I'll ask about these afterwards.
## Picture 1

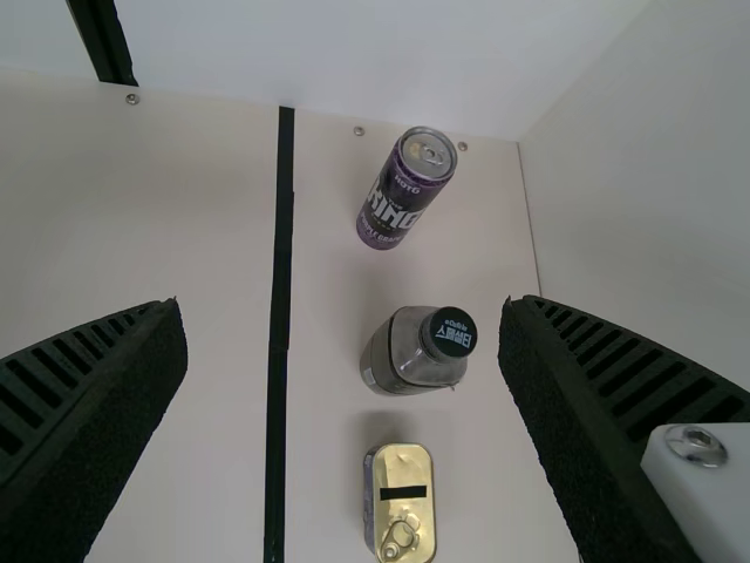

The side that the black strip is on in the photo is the left.
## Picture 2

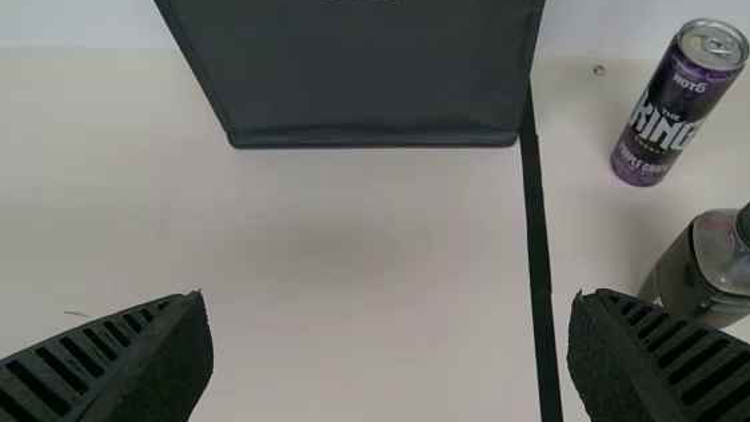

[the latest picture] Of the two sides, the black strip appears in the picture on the right.
